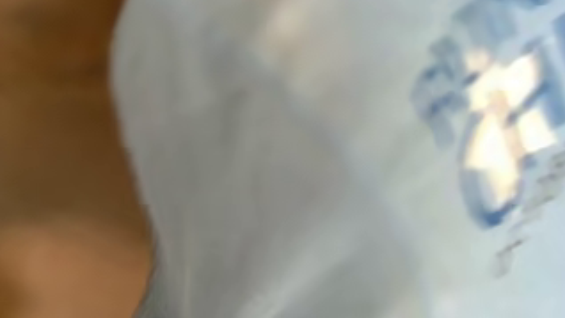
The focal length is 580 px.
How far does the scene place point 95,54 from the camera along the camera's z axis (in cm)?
24.4

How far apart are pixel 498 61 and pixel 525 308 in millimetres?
157

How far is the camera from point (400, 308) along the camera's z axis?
1.096 feet

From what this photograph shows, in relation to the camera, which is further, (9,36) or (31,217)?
(31,217)

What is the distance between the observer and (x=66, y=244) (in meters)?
0.26

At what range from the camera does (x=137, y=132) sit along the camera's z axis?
0.843 feet

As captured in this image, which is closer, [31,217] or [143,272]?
[31,217]

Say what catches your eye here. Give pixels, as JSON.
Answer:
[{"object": "fabric", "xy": [313, 183]}]

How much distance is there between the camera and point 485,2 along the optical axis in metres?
0.31

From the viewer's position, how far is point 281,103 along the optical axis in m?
0.28

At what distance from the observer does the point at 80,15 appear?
0.24 m

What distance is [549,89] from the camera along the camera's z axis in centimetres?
33.6

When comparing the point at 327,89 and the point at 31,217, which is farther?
the point at 327,89

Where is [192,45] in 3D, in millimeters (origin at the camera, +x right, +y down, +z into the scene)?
(-41, -51, 258)

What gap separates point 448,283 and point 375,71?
13.4 centimetres

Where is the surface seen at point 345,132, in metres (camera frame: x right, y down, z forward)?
(0.029, -0.013, 0.299)

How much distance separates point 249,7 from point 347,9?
47mm

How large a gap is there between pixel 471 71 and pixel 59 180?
0.21 meters
